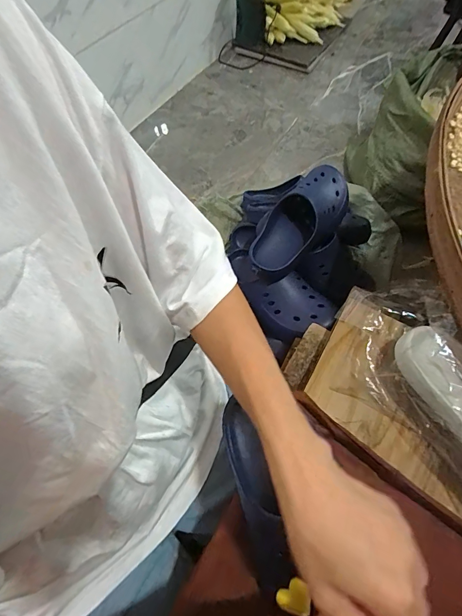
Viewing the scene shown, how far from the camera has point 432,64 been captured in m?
1.197

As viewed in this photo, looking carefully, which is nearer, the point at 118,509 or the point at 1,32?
the point at 1,32

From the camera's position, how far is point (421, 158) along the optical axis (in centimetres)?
111.2

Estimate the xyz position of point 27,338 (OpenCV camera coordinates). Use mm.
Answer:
(-113, 15, 218)

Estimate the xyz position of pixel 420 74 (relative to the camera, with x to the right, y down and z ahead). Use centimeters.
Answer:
(72.8, -89.7, 125.3)

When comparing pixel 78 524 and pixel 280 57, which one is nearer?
pixel 78 524

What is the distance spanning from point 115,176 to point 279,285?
540mm

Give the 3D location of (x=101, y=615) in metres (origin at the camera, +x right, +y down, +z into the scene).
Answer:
(-0.140, 0.337, 0.447)

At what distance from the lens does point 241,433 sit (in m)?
0.388

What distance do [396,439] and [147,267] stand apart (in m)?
0.334

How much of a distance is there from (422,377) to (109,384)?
0.303 metres

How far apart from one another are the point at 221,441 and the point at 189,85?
223.8cm

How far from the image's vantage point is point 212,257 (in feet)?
1.137

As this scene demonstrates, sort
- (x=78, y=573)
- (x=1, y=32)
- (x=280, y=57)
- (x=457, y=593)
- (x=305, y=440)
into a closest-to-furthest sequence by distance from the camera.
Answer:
(x=1, y=32), (x=305, y=440), (x=457, y=593), (x=78, y=573), (x=280, y=57)

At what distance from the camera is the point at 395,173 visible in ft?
3.939

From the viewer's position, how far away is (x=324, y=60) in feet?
6.857

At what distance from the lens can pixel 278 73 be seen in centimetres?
217.5

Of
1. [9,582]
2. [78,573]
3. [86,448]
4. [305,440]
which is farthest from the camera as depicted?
[78,573]

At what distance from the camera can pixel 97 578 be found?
0.458 meters

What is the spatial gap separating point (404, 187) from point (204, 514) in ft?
3.844

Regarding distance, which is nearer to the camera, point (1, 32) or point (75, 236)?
point (1, 32)

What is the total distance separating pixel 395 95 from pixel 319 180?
780 millimetres

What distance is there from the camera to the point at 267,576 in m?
0.363
